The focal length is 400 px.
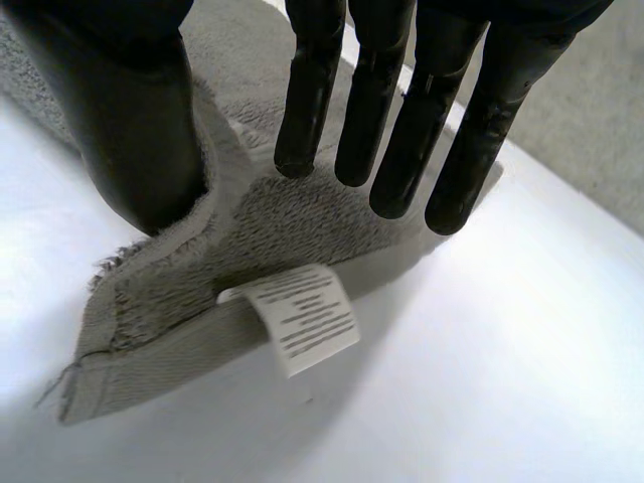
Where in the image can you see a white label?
[303, 317]

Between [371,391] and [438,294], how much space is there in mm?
101

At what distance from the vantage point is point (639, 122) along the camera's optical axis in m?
0.490

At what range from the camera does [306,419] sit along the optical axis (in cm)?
19.6

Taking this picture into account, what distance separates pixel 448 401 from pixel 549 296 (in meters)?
0.166

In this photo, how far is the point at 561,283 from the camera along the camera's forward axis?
13.95 inches

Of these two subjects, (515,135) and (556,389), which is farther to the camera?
(515,135)

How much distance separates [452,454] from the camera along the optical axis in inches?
8.33

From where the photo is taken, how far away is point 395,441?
0.205 m

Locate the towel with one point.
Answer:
(293, 215)

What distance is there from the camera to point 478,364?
257 millimetres

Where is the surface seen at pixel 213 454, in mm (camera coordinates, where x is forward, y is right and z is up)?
(173, -46, -95)

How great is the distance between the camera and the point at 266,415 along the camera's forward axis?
191 millimetres

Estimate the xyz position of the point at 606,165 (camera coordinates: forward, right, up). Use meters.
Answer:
(0.523, 0.384, 0.097)

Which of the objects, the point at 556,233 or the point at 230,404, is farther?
the point at 556,233

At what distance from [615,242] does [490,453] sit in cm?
37.6

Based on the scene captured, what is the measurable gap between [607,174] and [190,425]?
0.590 metres

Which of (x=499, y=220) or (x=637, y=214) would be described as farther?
(x=637, y=214)

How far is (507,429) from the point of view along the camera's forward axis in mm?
233
